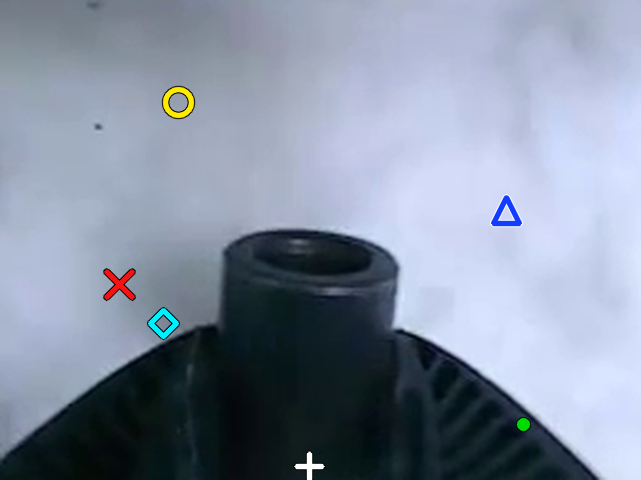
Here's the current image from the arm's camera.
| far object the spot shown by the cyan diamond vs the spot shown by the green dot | the spot shown by the cyan diamond |
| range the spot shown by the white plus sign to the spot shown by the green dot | 0.024 m |
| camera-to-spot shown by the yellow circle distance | 0.139 m |
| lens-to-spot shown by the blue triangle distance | 0.139 m |
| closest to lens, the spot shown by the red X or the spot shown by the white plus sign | the spot shown by the white plus sign |
